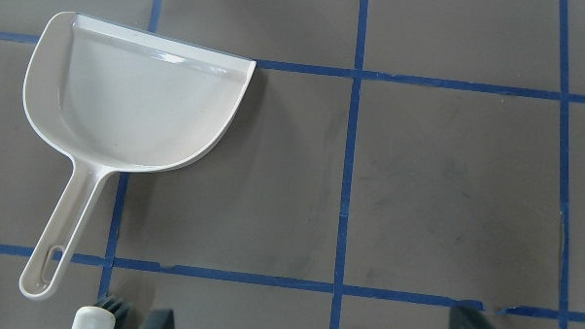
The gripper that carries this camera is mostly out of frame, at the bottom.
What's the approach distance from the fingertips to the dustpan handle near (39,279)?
243 millimetres
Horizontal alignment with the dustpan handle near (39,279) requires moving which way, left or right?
left
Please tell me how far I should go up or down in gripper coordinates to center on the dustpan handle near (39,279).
79 millimetres down
